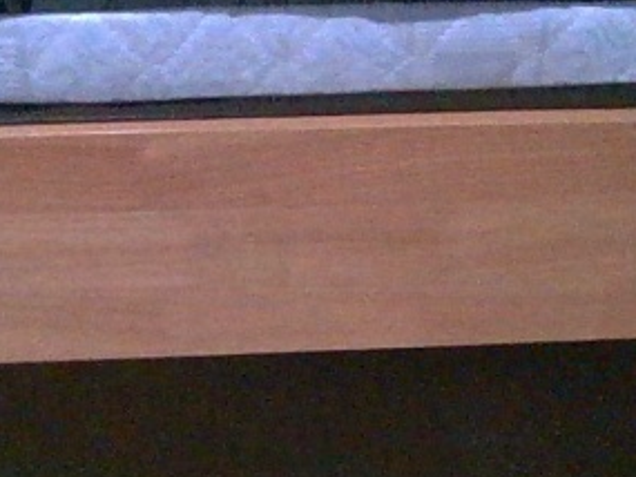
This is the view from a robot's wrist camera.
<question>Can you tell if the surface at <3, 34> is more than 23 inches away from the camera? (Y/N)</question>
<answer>N</answer>
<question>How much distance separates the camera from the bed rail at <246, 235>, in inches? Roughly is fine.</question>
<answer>The z-distance from the camera to the bed rail at <246, 235> is 20 inches.</answer>
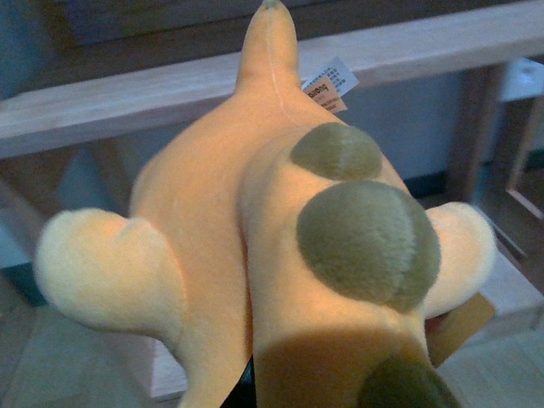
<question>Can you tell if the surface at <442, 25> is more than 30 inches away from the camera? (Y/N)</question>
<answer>N</answer>
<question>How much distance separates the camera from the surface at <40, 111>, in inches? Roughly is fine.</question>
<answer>The z-distance from the camera to the surface at <40, 111> is 13 inches.</answer>
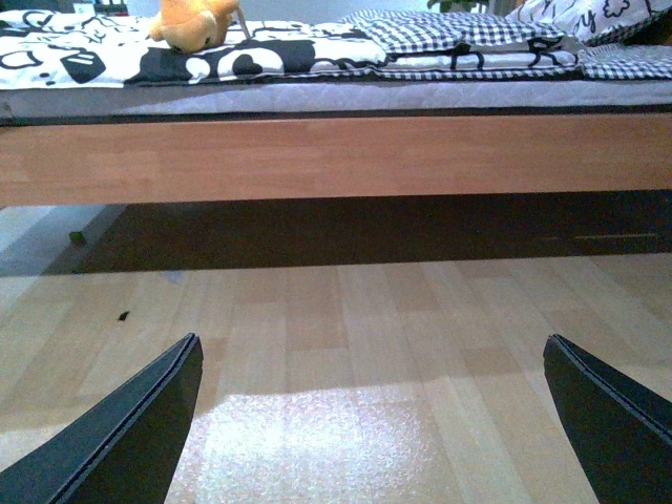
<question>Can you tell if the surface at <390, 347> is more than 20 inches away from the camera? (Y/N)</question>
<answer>Y</answer>
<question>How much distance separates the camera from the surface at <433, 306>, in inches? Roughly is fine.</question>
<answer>The z-distance from the camera to the surface at <433, 306> is 39 inches.</answer>
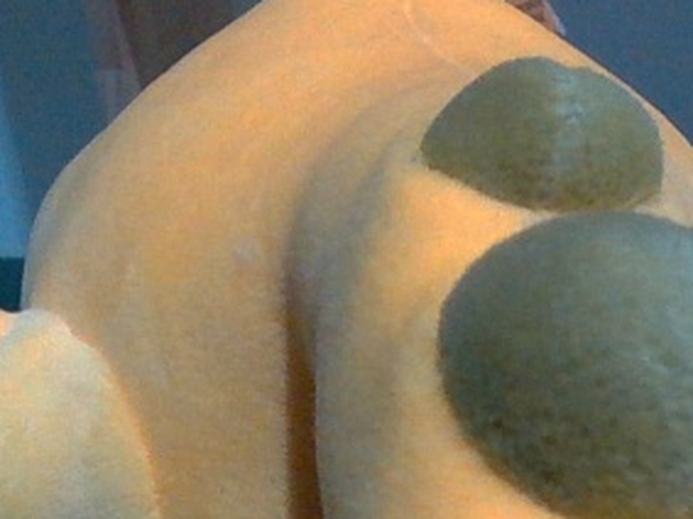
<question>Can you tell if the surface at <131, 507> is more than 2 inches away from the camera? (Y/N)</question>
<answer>Y</answer>
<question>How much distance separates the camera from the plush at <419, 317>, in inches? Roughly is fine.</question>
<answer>The z-distance from the camera to the plush at <419, 317> is 3 inches.</answer>
